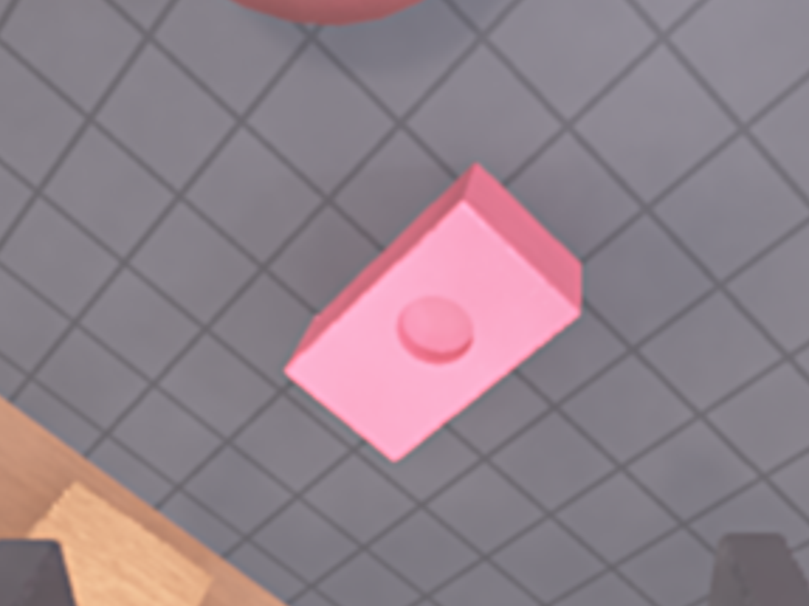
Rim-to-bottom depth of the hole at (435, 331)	0.2 inches
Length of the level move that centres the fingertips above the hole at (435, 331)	0.5 inches
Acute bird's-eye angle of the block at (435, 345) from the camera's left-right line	48 deg
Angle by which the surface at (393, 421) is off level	0 deg
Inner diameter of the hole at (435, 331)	0.7 inches
